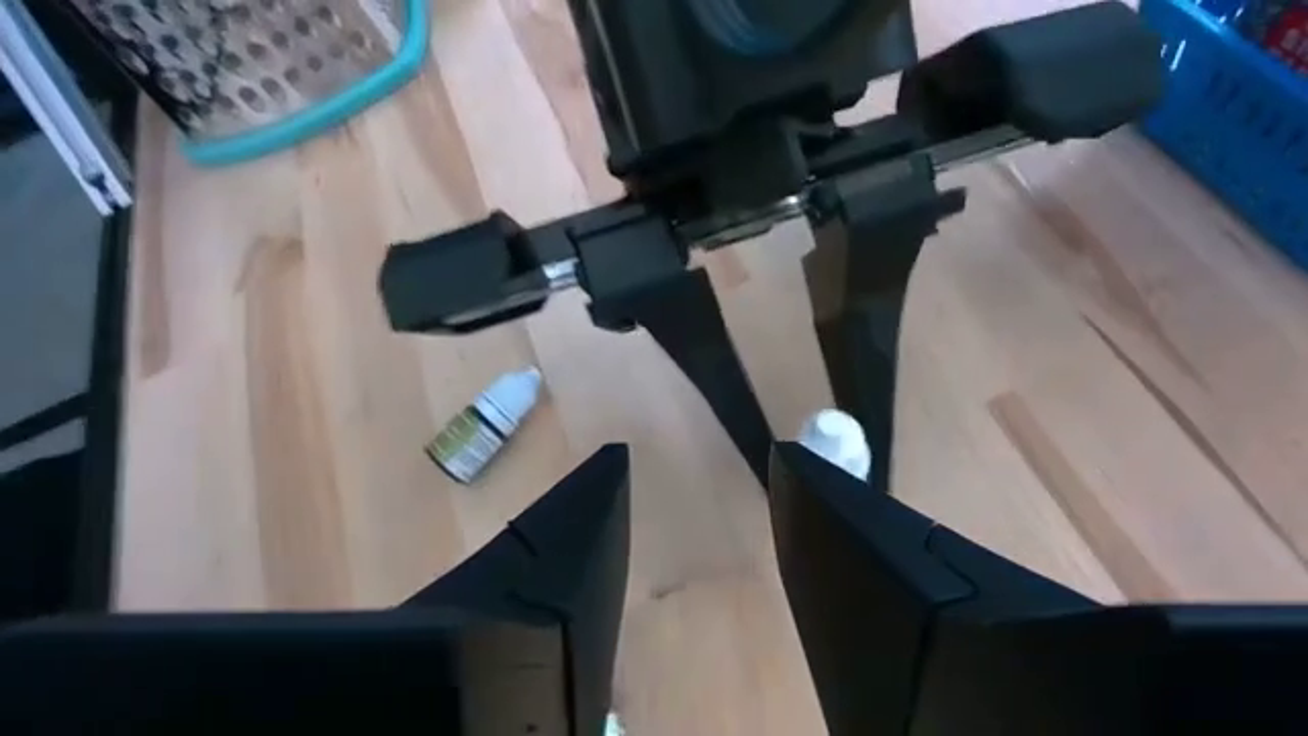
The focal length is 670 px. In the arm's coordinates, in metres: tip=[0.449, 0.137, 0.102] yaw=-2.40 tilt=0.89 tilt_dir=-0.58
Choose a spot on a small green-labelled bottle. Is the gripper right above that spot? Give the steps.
Small green-labelled bottle: pixel (485, 428)
Where the gripper would land: (792, 588)
Offset right in the picture ≈ -0.099 m
Offset up in the picture ≈ 0.055 m
Picture right, in the arm's axes = (cos(yaw), sin(yaw)) = (cos(-2.40), sin(-2.40)) = (-0.737, -0.675)
Picture up, in the arm's axes = (-sin(yaw), cos(yaw)) = (0.675, -0.737)
Move = offset right × picture right + offset up × picture up = -0.099 × (-0.737, -0.675) + 0.055 × (0.675, -0.737) = (0.110, 0.026) m
New position = tip + move = (0.449, 0.137) + (0.110, 0.026) = (0.559, 0.163) m
Length of the move = √(0.110² + 0.026²) = 0.113 m
Lined up (within 0.02 m)? 0.113 ≥ 0.02, so no
